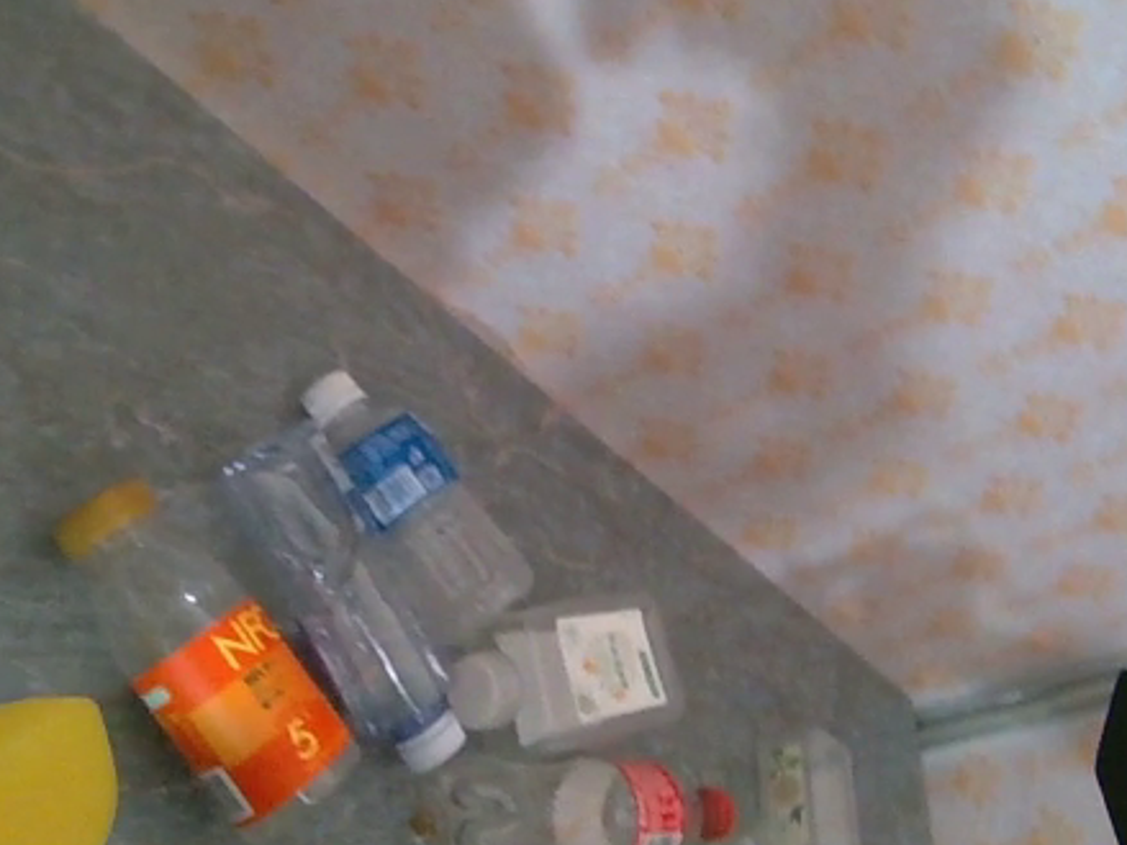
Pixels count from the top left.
Q: Which is safer from a crop that removes the top part of the photo, the bottle at [198, 645] or the yellow cap at [124, 504]?
[A] the yellow cap [B] the bottle
A: B
Q: If an object sitting exactly at the photo's centre swapped places with the yellow cap at [124, 504], which way would the yellow cap at [124, 504] move, left or right?
[A] left [B] right
A: B
